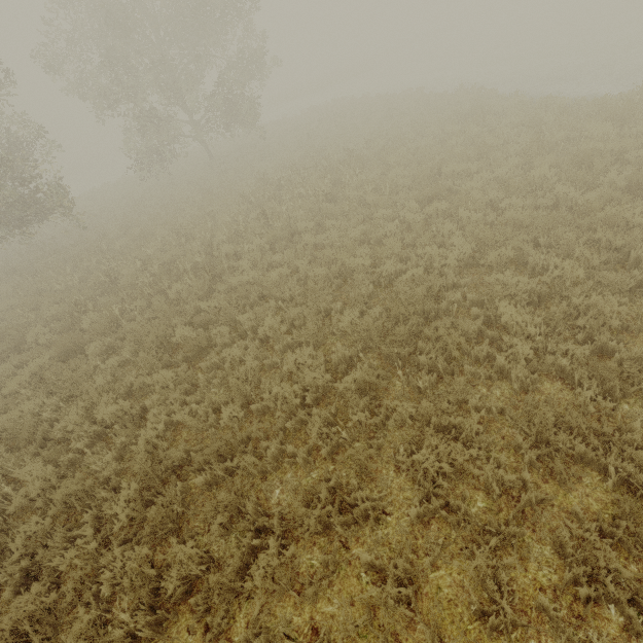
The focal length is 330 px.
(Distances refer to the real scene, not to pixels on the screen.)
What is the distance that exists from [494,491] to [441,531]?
77 cm

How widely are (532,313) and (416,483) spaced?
351cm

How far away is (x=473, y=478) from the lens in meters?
3.96

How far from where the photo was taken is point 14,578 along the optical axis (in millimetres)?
4365

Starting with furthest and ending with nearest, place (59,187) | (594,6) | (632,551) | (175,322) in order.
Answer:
1. (594,6)
2. (59,187)
3. (175,322)
4. (632,551)

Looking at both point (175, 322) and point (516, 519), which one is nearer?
point (516, 519)

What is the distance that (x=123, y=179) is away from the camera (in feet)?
94.0

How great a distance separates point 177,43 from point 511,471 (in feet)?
96.1

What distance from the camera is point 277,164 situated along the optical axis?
16.8m

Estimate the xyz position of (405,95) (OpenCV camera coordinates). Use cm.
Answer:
(563, -1512, 2199)

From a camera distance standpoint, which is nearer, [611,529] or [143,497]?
[611,529]

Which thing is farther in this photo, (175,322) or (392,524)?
(175,322)

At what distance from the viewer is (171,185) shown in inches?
800

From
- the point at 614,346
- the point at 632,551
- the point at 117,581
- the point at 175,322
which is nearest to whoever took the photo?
the point at 632,551

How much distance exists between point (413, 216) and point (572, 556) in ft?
23.2

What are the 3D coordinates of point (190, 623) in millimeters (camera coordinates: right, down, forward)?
(-1456, 3369, 3667)

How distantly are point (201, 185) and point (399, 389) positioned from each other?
18.3 metres

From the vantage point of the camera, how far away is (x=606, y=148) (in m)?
8.43

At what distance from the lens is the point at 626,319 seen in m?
5.01

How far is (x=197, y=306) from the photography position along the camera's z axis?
845 centimetres

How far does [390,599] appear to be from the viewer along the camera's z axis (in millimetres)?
3160

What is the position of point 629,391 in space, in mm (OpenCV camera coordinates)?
(3580, 814, 3851)
